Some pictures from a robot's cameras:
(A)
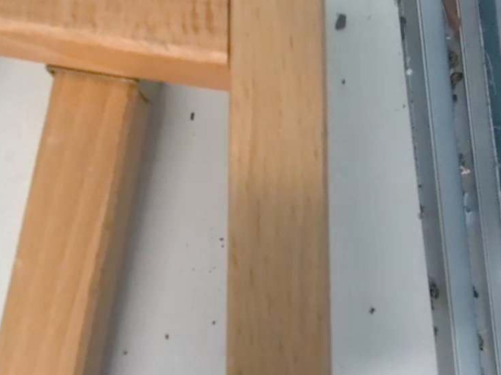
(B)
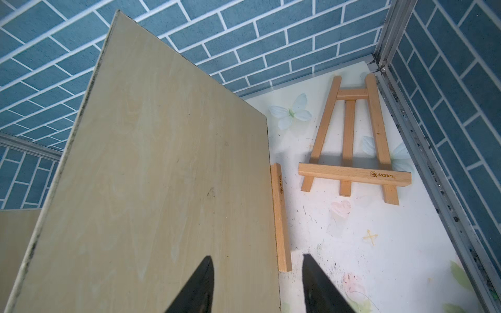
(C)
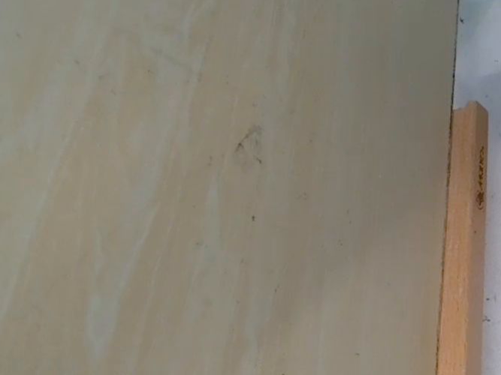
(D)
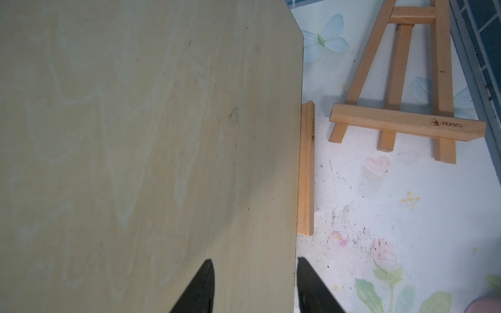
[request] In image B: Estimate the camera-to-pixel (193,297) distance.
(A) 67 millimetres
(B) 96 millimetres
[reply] (A)
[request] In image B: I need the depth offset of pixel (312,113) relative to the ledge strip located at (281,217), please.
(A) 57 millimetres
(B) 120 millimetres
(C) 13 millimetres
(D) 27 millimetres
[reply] (B)
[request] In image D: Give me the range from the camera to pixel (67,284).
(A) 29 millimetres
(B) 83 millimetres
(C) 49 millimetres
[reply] (B)
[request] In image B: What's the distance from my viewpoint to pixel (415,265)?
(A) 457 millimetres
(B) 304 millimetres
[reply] (B)
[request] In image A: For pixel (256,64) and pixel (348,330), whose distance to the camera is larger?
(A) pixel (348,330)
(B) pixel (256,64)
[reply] (A)
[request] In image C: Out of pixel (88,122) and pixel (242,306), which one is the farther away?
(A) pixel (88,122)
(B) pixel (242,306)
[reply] (B)
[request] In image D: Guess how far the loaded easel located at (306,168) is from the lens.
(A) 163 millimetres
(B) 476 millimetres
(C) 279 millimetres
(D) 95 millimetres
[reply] (C)
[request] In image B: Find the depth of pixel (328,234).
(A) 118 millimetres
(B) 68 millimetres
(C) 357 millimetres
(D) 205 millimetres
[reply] (C)
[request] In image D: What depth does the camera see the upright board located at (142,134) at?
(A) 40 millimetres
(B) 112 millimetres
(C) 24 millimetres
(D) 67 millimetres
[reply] (B)
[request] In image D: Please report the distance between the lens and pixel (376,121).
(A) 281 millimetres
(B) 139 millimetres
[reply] (A)
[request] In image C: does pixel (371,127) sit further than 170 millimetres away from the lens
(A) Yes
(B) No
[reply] (A)
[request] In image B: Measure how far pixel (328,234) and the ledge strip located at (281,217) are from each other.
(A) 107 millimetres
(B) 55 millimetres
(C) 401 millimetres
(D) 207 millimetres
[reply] (A)
